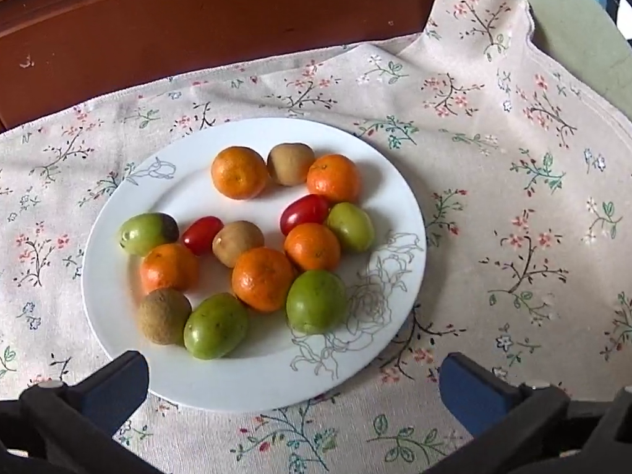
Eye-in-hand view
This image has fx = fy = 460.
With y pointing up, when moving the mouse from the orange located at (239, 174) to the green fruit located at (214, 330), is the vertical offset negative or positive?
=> negative
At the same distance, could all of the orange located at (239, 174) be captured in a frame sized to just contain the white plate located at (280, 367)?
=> yes
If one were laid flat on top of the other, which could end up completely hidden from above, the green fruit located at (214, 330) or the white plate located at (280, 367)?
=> the green fruit
